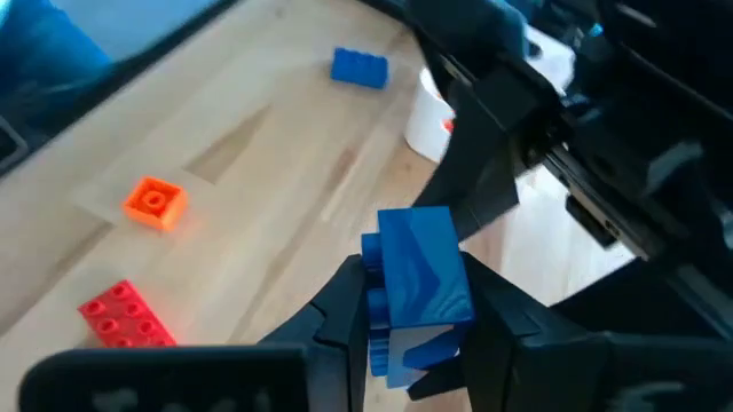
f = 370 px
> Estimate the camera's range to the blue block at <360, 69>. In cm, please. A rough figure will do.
Maybe 43 centimetres.
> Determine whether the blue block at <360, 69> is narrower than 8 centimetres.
Yes.
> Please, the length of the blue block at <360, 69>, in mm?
Probably 64 millimetres.
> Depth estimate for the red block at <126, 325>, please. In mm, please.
Close to 243 millimetres.
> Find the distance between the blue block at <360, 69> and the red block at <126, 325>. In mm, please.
approx 334 millimetres
